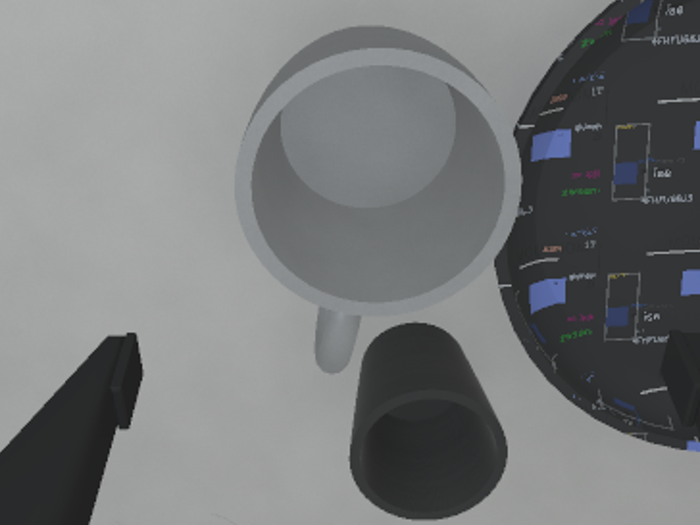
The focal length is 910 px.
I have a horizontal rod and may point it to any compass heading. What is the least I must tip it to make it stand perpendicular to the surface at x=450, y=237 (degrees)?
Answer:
4 degrees
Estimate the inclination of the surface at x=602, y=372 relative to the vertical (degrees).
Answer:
56 degrees
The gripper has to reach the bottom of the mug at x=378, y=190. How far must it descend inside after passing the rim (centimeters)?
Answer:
5.6cm
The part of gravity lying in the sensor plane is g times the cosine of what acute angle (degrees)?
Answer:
64 degrees
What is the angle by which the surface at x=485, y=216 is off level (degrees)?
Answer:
88 degrees
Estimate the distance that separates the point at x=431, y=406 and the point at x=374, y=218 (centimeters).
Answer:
7.9cm
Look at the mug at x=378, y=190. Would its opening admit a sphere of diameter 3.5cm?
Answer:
yes
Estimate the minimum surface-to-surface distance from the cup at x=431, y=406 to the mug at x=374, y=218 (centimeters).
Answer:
1.4cm
